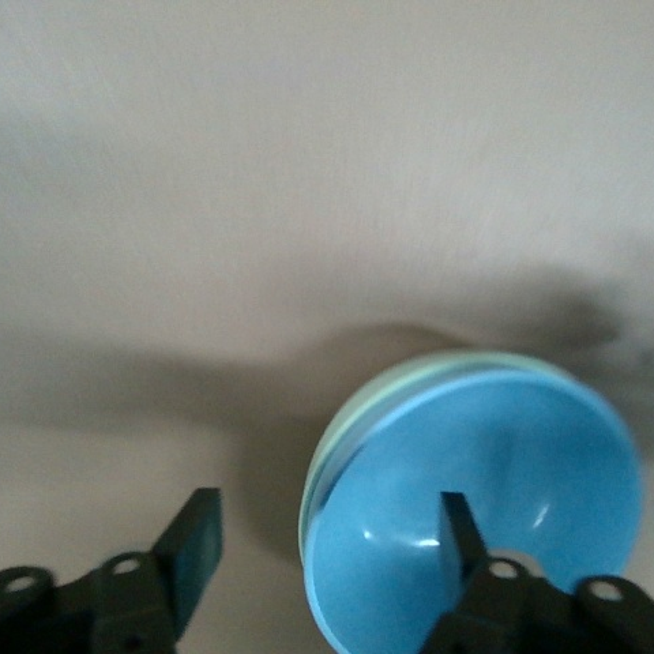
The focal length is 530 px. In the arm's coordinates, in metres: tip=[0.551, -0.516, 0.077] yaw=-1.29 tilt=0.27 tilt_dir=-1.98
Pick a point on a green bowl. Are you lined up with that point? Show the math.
Green bowl: at (333, 443)
Spot straight below the gripper: (326, 519)
Gap right in the image ≈ 0.005 m
Gap up in the image ≈ 0.020 m
Image right, in the arm's axes = (cos(yaw), sin(yaw)) = (cos(-1.29), sin(-1.29)) = (0.277, -0.961)
Image up, in the arm's axes = (-sin(yaw), cos(yaw)) = (0.961, 0.277)
Move = gap right · image right + gap up · image up = 0.005 · (0.277, -0.961) + 0.020 · (0.961, 0.277) = (0.021, 0.001) m
New position = tip + move = (0.551, -0.516) + (0.021, 0.001) = (0.572, -0.515) m
Distance to move = √(0.021² + 0.001²) = 0.021 m
Lined up (within 0.02 m)? 0.021 ≥ 0.02, so no
